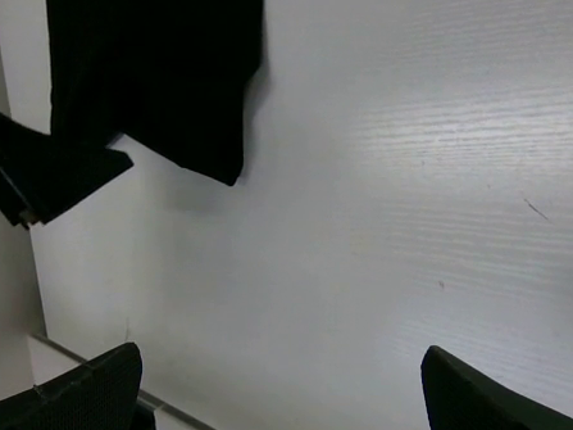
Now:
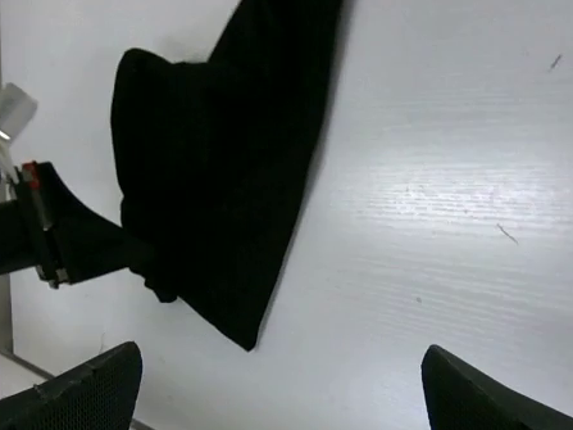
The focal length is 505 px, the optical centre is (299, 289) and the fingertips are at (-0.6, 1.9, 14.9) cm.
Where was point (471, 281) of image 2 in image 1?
[495, 262]
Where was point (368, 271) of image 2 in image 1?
[385, 246]
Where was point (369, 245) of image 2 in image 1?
[385, 220]
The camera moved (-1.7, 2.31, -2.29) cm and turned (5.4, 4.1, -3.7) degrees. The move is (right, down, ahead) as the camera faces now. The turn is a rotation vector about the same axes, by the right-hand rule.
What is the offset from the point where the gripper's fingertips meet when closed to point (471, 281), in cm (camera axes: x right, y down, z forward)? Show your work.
Same point in image 1: (495, 262)
Lens distortion: small
With the camera's turn undone = (495, 262) rotated by (-5.4, -4.1, 3.7) degrees = (454, 321)
Shift in y = 321 - 281 = 40 px
Pixels from centre = 321 - 289 = 32 px
Depth = (focal length × move down - pixels from centre × move ahead) / shift = (505 × 2.31 - 32 × (-2.29)) / 40 = (1166.55 - (-73.28)) / 40 = 1239.83 / 40 = 31.0 cm
Right of the camera = (x - centre x) × depth / focal length = (471 - 299) × 31.0 / 505 = 10.6 cm
Down from the camera = (y - centre y) × depth / focal length = (281 - 289) × 31.0 / 505 = -0.5 cm
From the fingertips = (right, down, depth) - fingertips = (10.6, -0.5, 31.0) - (-0.6, 1.9, 14.9) = (11.2, -2.4, 16.1) cm
Would closing now pinch that exact spot? no
